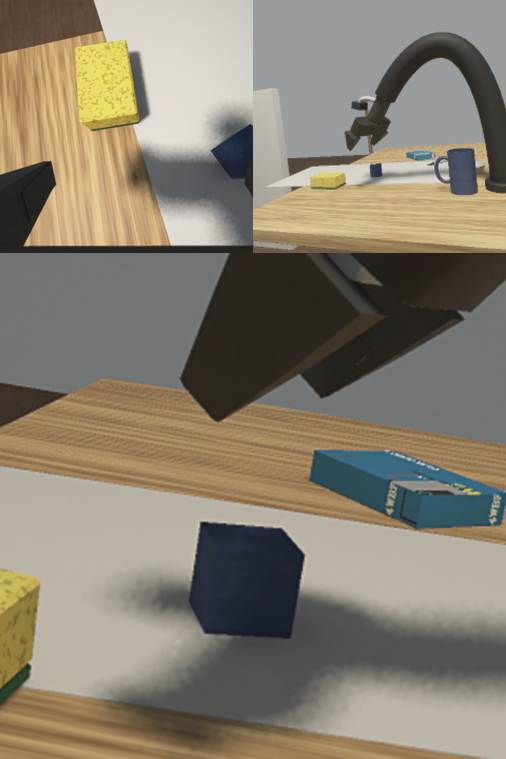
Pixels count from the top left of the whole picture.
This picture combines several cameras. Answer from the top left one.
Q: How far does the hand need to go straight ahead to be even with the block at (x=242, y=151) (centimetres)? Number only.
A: 7.4
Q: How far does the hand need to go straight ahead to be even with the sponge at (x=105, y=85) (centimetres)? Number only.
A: 12.1
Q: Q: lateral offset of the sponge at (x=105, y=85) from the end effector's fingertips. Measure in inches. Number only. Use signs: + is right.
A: -1.9
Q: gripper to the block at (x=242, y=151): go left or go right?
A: right
